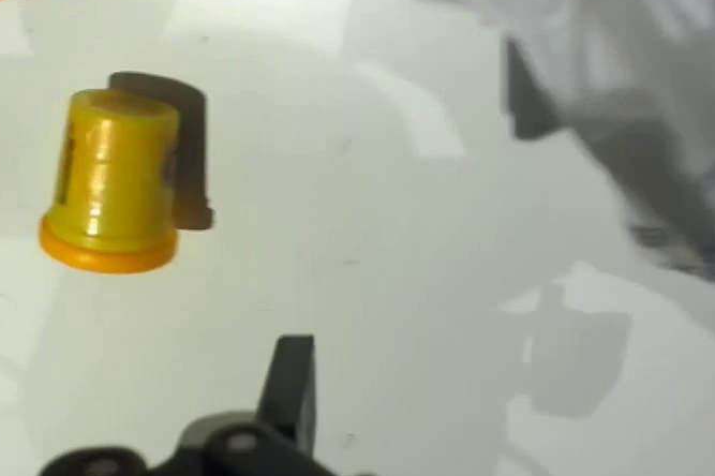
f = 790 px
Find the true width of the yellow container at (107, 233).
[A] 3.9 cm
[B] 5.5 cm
[A] 3.9 cm
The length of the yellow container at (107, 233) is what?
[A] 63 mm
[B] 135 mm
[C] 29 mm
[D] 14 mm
[A] 63 mm
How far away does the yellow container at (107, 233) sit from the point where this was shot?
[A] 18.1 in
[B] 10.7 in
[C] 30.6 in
[B] 10.7 in
